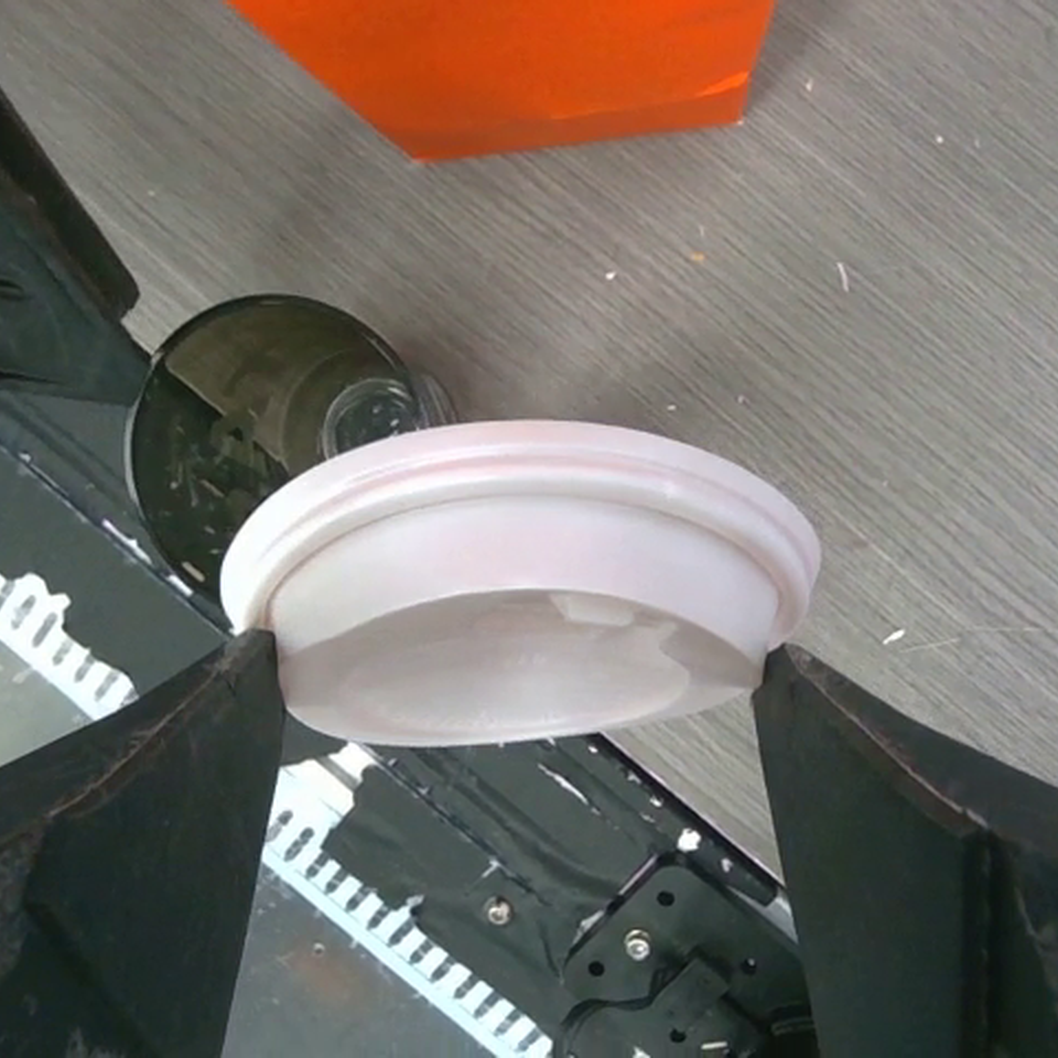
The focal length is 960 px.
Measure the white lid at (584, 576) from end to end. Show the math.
Actual size ≈ 8.5 cm
Edge pixels: (224, 599), (818, 562)
Size in pixels = sqrt((818 - 224)^2 + (599 - 562)^2) = 595 px
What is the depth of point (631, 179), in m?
0.32
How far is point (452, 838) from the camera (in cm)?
36.6
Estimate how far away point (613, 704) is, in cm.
14.5
